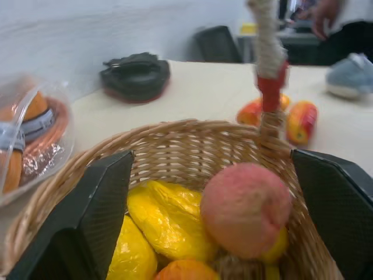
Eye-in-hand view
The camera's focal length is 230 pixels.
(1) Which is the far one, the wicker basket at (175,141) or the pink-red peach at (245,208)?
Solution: The wicker basket
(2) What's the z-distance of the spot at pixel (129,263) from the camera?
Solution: Approximately 17.1cm
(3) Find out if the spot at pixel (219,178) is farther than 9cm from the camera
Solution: Yes
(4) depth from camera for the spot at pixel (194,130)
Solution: Approximately 22.3cm
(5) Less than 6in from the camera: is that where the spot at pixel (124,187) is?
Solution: Yes
